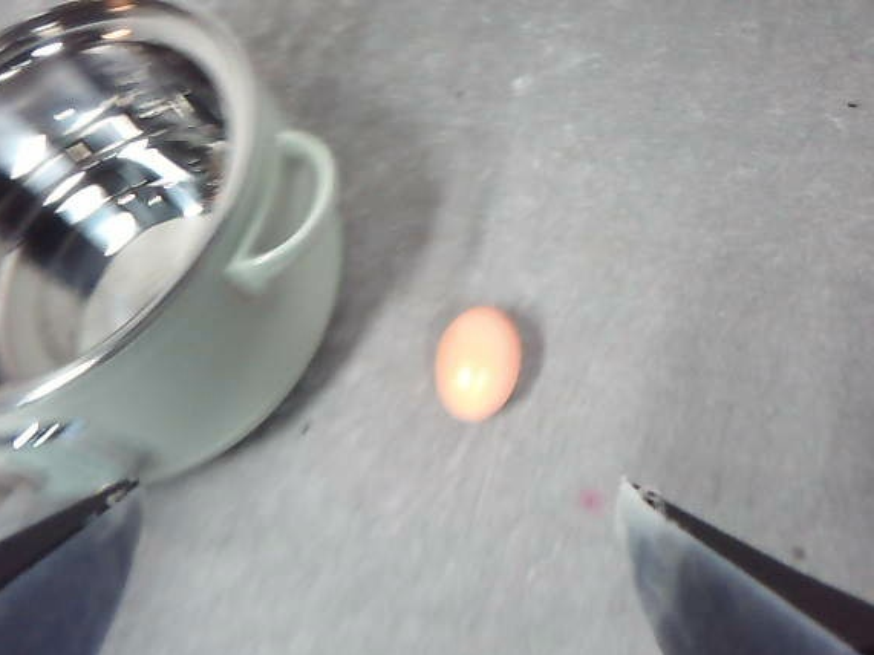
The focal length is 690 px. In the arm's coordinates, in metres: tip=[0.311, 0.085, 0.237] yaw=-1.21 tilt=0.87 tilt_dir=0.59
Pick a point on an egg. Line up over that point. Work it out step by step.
Egg: at (476, 363)
Going straight down, the gripper lands at: (511, 625)
Offset right in the picture ≈ -0.005 m
Offset up in the picture ≈ 0.116 m
Picture right, in the arm's axes = (cos(yaw), sin(yaw)) = (cos(-1.21), sin(-1.21)) = (0.353, -0.936)
Picture up, in the arm's axes = (-sin(yaw), cos(yaw)) = (0.936, 0.353)
Move = offset right * picture right + offset up * picture up = -0.005 * (0.353, -0.936) + 0.116 * (0.936, 0.353) = (0.107, 0.046) m
Target = tip + move = (0.311, 0.085) + (0.107, 0.046) = (0.418, 0.131) m
Distance to move = sqrt(0.107^2 + 0.046^2) = 0.116 m
Already lined up (within 0.02 m)? 0.116 >= 0.02, so no
